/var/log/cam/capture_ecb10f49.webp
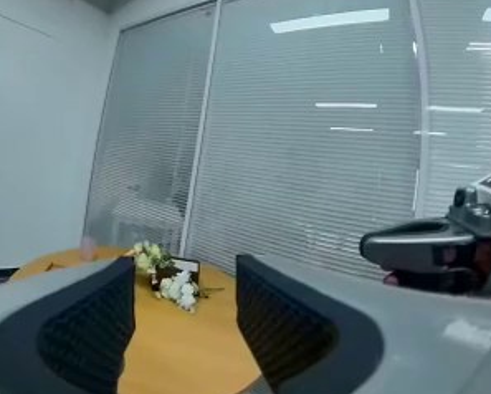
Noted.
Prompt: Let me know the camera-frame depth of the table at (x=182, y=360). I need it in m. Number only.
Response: 0.67

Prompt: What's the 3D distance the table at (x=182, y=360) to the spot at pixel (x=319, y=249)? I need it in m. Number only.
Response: 0.76

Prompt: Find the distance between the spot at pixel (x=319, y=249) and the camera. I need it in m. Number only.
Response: 1.19

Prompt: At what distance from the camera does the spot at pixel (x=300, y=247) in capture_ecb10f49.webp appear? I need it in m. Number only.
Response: 1.23

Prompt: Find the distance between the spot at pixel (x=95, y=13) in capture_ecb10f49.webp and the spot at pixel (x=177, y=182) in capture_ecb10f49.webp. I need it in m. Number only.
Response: 2.02

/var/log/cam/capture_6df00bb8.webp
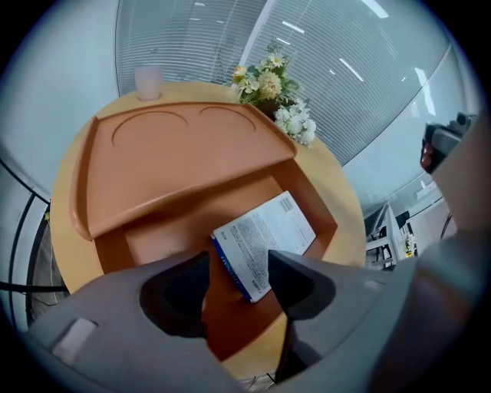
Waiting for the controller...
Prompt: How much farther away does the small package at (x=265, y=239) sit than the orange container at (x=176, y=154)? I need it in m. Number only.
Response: 0.04

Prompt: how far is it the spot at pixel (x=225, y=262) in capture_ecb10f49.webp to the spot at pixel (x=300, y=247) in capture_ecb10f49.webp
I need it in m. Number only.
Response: 0.42

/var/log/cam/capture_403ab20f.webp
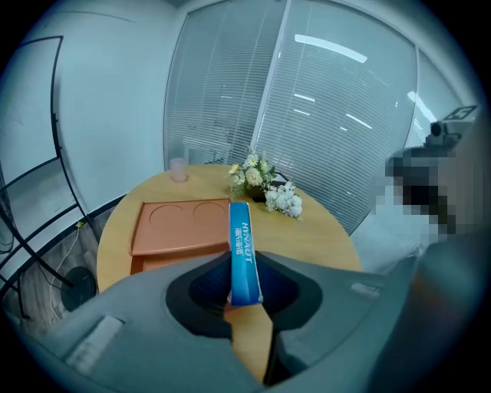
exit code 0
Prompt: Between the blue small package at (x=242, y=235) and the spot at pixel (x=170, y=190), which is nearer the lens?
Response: blue small package at (x=242, y=235)

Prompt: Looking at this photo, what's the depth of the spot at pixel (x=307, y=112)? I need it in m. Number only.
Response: 0.62

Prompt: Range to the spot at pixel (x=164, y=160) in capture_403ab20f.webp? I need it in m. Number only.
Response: 1.33

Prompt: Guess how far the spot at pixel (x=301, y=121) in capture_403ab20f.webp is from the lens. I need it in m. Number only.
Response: 0.66

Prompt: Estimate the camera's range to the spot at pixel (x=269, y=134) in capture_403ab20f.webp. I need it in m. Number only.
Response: 0.78

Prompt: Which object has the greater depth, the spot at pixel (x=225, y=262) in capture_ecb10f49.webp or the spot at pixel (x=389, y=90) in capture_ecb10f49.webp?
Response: spot at pixel (x=225, y=262) in capture_ecb10f49.webp

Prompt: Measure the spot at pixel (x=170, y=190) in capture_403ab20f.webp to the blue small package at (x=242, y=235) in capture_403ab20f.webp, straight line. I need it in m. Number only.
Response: 0.44

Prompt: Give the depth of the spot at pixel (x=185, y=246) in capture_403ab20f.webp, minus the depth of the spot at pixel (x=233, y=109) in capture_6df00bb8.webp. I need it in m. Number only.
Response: 0.03

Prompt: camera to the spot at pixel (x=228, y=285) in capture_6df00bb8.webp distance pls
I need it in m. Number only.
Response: 0.10

